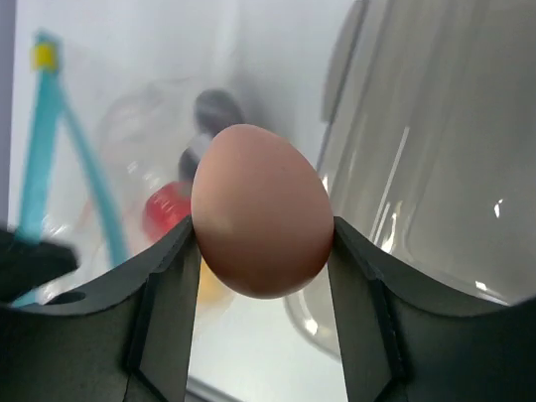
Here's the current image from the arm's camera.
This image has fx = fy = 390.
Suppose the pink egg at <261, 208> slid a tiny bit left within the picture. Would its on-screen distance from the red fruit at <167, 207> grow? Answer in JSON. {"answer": "no"}
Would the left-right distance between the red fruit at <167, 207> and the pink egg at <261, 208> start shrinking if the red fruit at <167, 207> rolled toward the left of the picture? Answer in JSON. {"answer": "no"}
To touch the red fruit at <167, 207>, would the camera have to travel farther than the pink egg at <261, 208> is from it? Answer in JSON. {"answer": "yes"}
